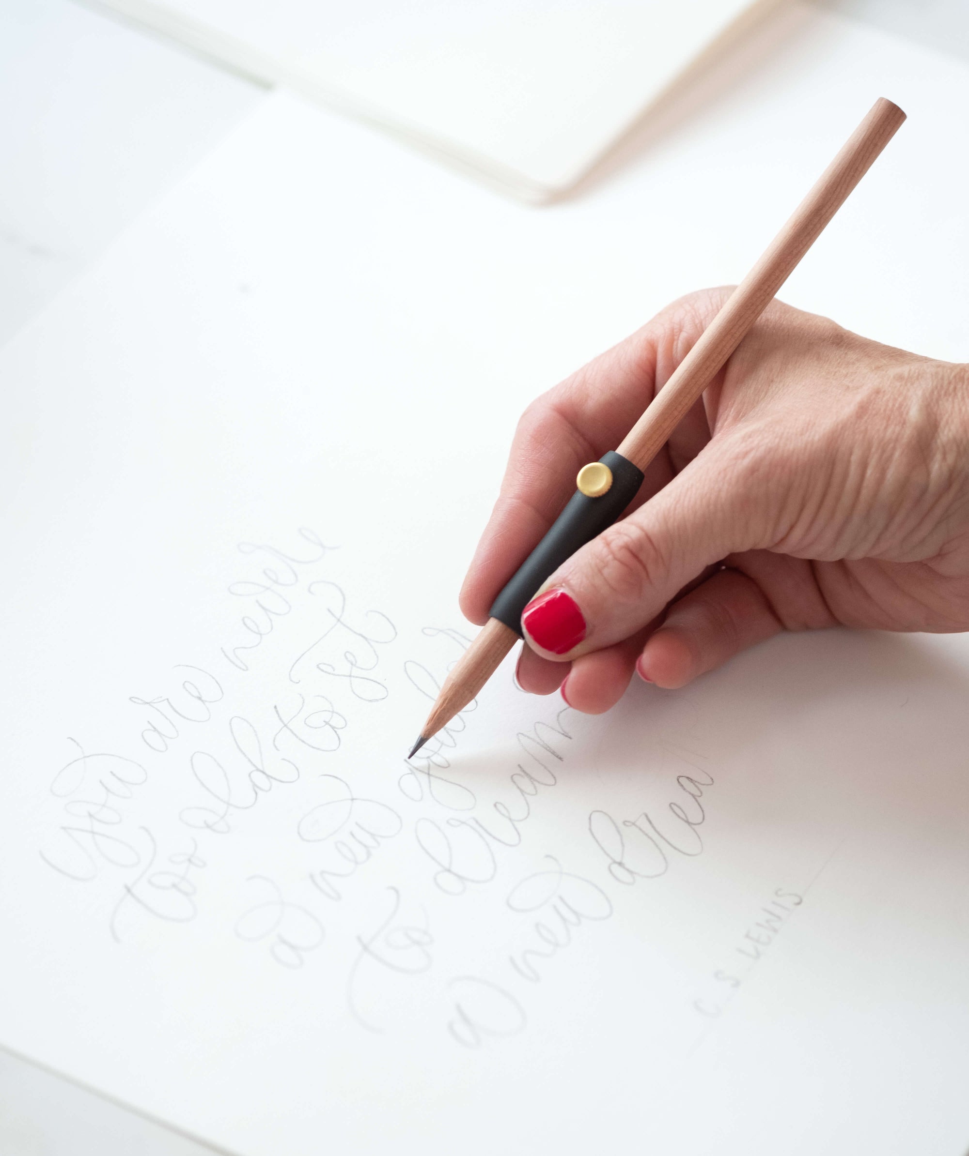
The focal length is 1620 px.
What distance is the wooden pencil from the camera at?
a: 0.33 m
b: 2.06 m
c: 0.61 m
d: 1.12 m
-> a
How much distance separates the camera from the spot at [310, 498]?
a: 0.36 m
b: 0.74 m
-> a
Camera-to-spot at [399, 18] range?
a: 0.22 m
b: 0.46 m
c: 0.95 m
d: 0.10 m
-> b
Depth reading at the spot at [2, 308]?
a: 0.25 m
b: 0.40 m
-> b
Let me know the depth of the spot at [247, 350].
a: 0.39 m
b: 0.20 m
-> a
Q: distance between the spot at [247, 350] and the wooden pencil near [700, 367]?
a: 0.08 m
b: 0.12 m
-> b
